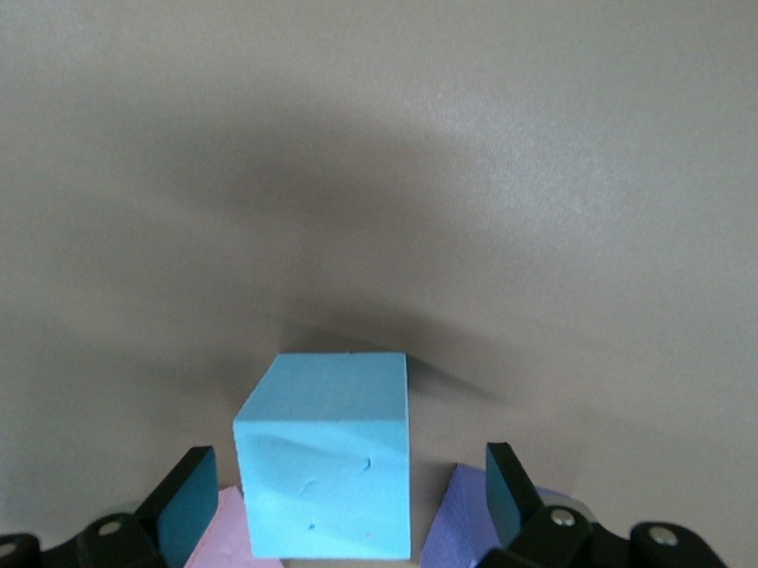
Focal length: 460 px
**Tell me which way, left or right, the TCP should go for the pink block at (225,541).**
left

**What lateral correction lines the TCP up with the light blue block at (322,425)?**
left: 0.010 metres

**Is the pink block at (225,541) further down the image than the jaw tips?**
yes

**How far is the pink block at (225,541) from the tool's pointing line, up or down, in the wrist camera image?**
down: 0.066 metres

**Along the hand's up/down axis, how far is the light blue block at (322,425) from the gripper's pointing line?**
up: 0.012 metres

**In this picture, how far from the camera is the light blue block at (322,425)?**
~0.158 metres

